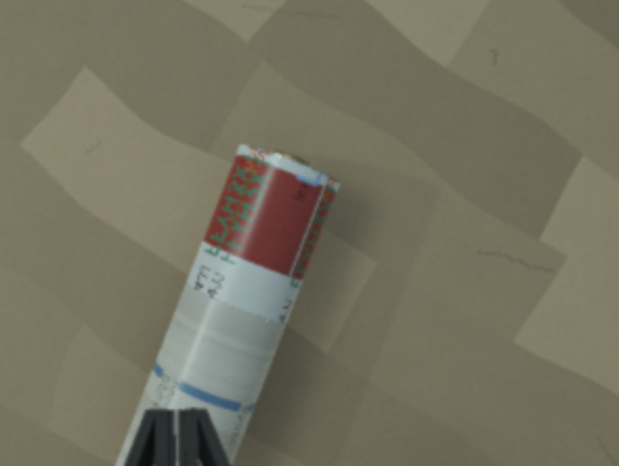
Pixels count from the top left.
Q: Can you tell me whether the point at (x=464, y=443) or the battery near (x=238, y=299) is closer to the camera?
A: That's the battery near (x=238, y=299).
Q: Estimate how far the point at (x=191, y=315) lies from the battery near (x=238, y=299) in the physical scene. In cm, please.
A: 1.0 cm
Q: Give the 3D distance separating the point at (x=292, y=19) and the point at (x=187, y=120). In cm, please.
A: 3.1 cm or so.
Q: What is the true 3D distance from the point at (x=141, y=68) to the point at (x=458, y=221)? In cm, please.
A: roughly 7.4 cm
